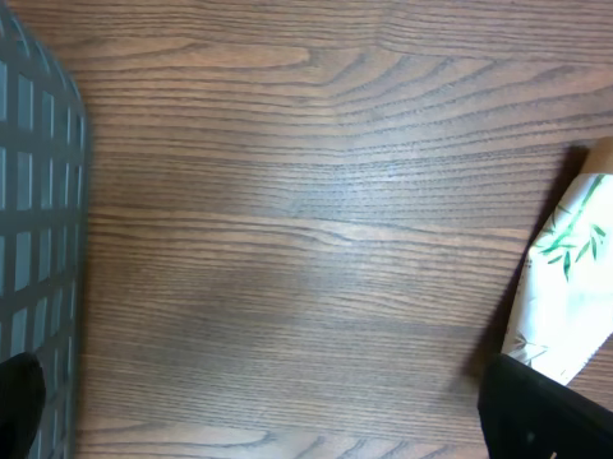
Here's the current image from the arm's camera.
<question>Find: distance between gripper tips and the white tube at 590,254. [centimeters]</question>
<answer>28.0 centimeters</answer>
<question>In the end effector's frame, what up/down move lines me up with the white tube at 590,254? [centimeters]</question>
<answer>down by 5.9 centimeters</answer>
